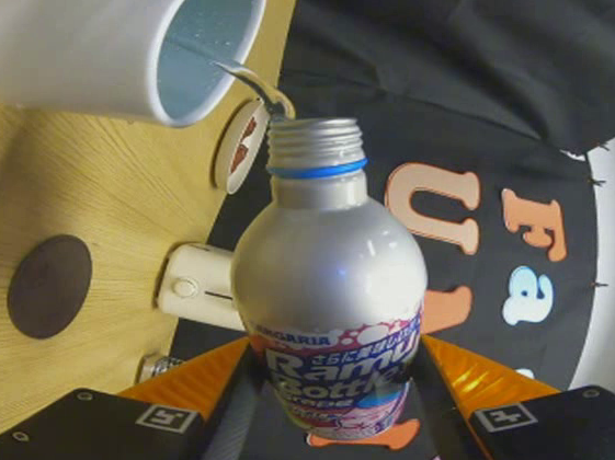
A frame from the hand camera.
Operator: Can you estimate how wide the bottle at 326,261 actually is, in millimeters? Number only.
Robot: 59
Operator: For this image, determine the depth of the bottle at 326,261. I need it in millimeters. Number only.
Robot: 95
